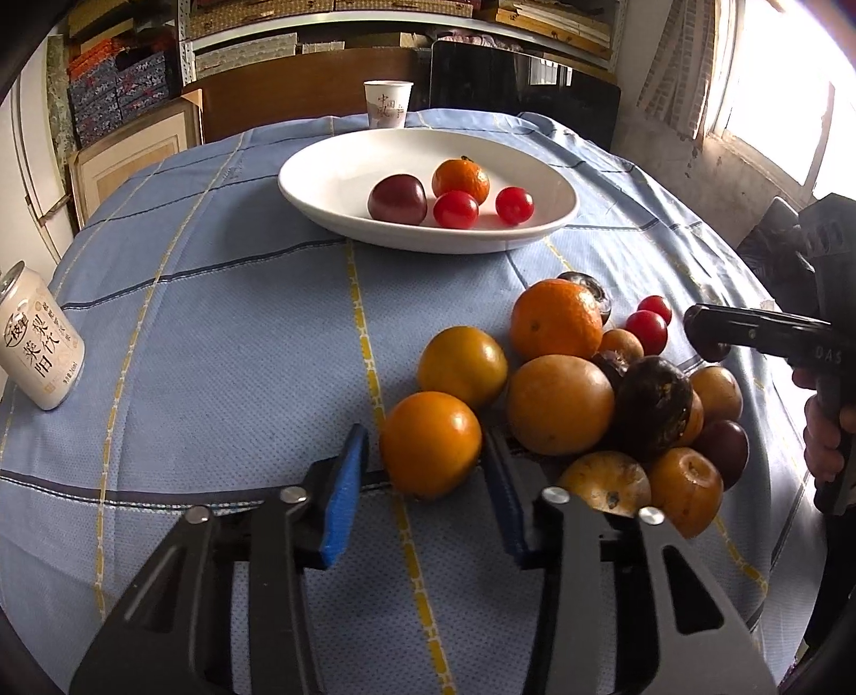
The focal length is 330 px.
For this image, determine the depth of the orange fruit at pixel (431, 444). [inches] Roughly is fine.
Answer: 4
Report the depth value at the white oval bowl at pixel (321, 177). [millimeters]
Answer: 263
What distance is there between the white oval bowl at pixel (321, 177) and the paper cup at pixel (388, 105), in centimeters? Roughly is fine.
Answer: 23
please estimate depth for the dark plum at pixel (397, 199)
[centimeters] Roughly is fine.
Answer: 20
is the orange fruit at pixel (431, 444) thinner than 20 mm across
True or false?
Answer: False.
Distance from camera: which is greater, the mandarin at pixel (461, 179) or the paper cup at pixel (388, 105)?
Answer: paper cup
